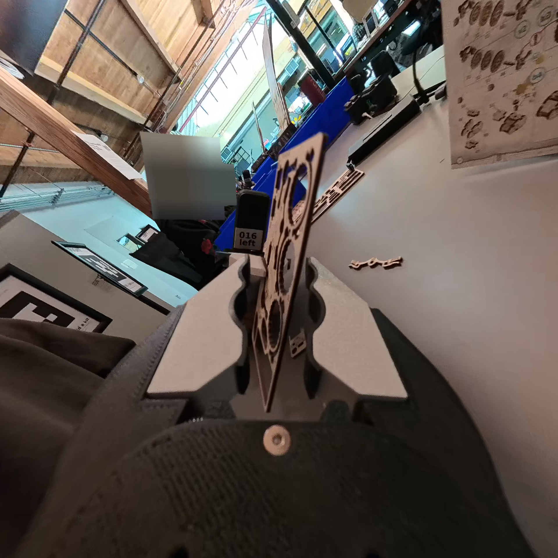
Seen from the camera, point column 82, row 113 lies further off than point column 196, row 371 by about 150.4 in.
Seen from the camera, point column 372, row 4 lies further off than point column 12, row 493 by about 66.7 in.
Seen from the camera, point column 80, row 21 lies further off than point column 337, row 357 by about 111.7 in.
